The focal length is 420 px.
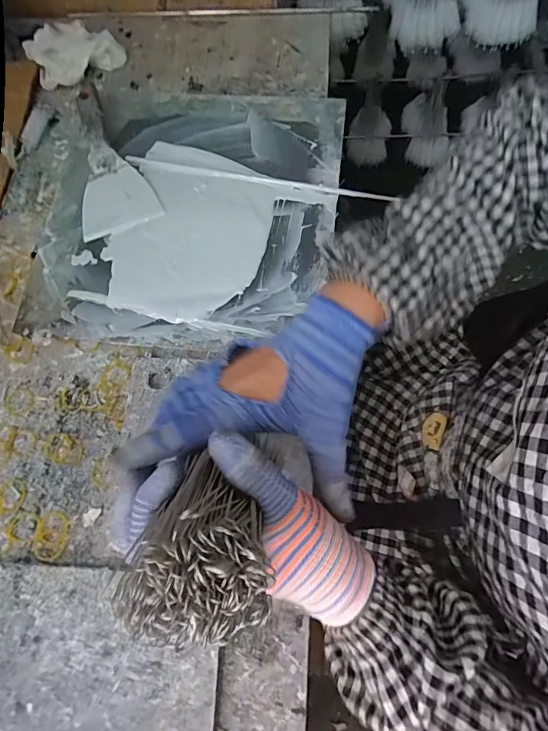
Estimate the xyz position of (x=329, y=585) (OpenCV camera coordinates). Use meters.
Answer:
(0.031, 0.125, 0.242)

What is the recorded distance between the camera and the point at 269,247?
477mm

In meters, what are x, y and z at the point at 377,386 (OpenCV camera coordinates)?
(0.120, 0.024, 0.493)

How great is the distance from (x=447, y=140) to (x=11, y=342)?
993mm

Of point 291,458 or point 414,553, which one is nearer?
point 291,458

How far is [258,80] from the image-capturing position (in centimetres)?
55.3

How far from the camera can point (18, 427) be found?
435mm

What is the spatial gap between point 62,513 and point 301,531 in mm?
288

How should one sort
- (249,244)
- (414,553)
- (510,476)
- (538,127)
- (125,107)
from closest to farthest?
(510,476) < (538,127) < (414,553) < (249,244) < (125,107)

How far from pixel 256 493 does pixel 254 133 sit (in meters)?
0.458

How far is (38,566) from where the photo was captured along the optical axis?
38.7 centimetres

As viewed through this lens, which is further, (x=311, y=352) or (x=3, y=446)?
(x=3, y=446)

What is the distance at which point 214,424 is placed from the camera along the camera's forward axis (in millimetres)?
267

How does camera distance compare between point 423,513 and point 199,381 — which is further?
point 423,513

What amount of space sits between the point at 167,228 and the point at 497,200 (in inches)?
13.23

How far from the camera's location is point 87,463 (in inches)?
16.68

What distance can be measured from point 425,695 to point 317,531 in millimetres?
98

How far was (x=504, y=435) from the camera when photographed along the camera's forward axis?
327 mm

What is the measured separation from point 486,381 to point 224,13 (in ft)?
1.946

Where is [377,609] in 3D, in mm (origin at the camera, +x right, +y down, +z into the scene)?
(60, 141, 246)

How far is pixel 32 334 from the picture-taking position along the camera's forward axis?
46.1cm

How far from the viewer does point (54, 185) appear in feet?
1.698

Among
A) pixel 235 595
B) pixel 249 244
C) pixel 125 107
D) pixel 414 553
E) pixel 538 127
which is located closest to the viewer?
pixel 235 595
